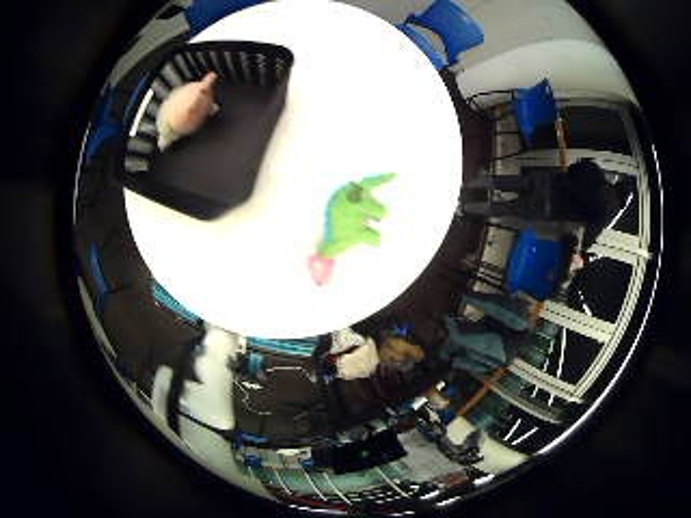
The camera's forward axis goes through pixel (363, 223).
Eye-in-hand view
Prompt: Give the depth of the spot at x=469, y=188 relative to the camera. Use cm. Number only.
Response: 165.7

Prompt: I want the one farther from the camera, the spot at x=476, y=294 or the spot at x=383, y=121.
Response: spot at x=476, y=294

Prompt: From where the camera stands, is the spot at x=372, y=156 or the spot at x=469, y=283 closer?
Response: spot at x=372, y=156

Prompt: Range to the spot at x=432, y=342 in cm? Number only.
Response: 185.4

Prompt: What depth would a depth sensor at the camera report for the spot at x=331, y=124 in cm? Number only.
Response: 33.9

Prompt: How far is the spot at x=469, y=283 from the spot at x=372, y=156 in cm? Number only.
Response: 240.9

